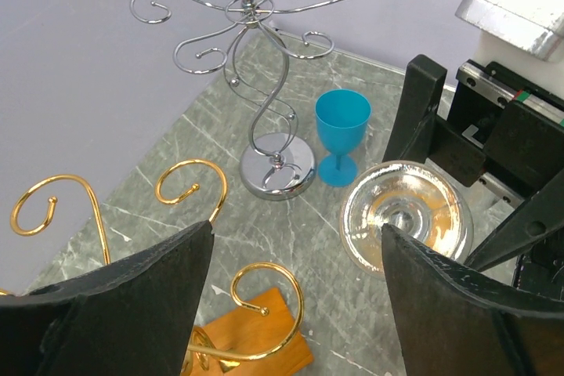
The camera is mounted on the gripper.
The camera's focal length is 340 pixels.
**Could you work out how far sideways the hand has to go to line up with the curled gold hook at 18,207 (centimeters)?**
Roughly 21.3 centimetres left for the curled gold hook at 18,207.

**How much reach is still needed along the approach axis to get level with the curled gold hook at 18,207 (centimeters)?**
Close to 6.5 centimetres.

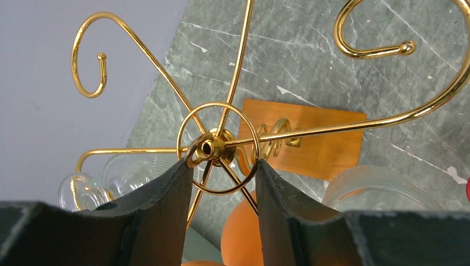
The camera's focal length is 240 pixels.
**Could you work out how far sideways the hand has to go to line up with the gold rack at 214,148 (centimeters)?**
Roughly 0.5 centimetres left for the gold rack at 214,148.

